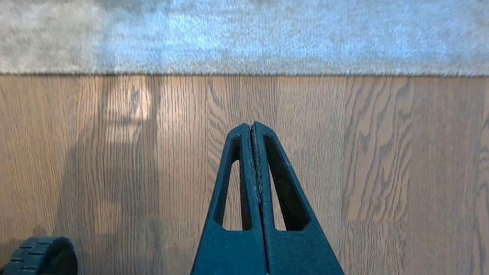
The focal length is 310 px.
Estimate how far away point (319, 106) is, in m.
0.56
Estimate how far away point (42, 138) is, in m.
0.58
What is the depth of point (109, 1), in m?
0.55
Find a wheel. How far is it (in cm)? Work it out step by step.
Pixel: (43, 256)
Edges: (12, 255), (76, 257)
Span in pixels = √((76 − 12)² + (257 − 255)²) = 64 px
Real span ≈ 10.3 cm
Distance from the camera = focal length × real span ÷ span in pixels = 310 × 10.3 ÷ 64 = 49.9 cm
